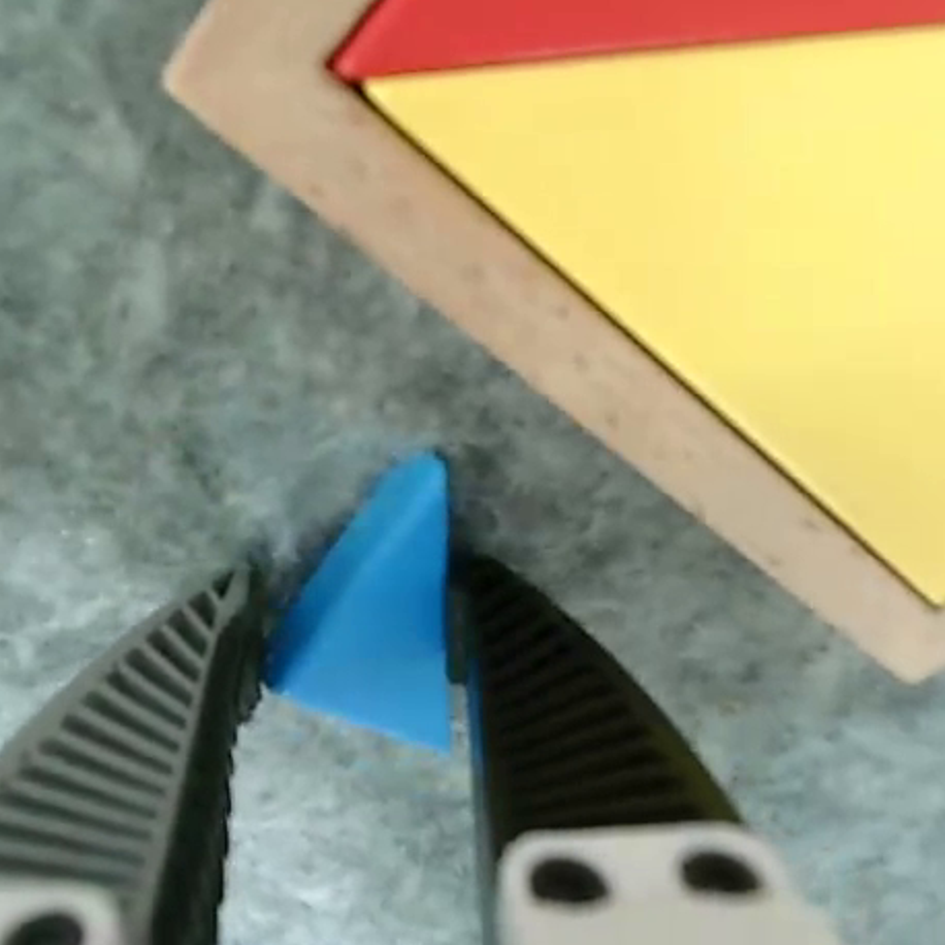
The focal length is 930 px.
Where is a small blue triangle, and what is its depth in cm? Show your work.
Pixel: (374, 611)
Endpoints: (294, 602), (446, 602)
Size in the image = 446 - 294 = 152 px
Actual size ≈ 2.0 cm
Depth = focal length · actual size / size in the image = 930 · 2.0 / 152 = 12.2 cm
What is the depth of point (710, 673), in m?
0.132
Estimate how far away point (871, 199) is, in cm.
8.7
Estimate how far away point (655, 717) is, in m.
0.093
